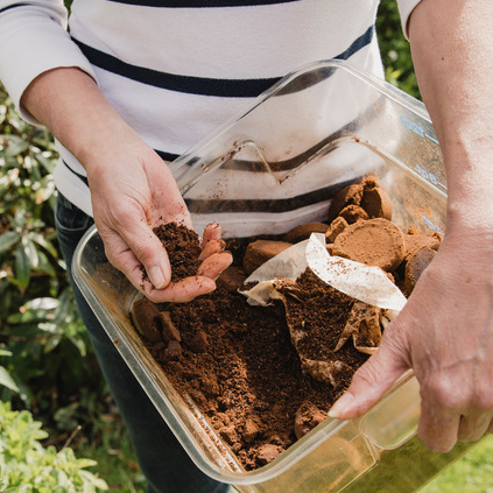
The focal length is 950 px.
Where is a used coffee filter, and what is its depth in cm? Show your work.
Pixel: (340, 280)
Edge pixels: (265, 262), (380, 329)
Apparent size = sqrt((380 - 265)^2 + (329 - 262)^2) = 133 px
True size ≈ 10.5 cm
Distance = focal length * true size / apparent size = 950 * 10.5 / 133 = 75.0 cm
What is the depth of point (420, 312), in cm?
65.1
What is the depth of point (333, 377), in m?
0.73
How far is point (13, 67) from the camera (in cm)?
92.0
